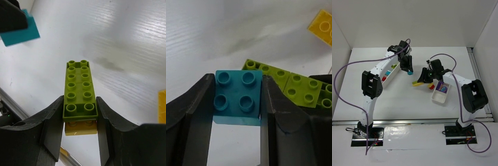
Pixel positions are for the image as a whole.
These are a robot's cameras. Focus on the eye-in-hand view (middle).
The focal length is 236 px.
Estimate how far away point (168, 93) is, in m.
0.278
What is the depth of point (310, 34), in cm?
30.9
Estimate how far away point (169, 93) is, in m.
0.279
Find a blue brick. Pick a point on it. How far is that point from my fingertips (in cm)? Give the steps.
Where the fingertips would meet: at (233, 80), depth ≈ 14.9 cm
Blue brick: at (238, 96), depth ≈ 14.6 cm
Forward = object depth − fingertip depth = 14.6 − 14.9 = -0.3 cm
Right of the fingertips ≈ 0.3 cm
Down from the fingertips ≈ 1.0 cm
Distance = √(forward² + right² + down²) = √((-0.3)² + 0.3² + 1.0²) = 1.1 cm
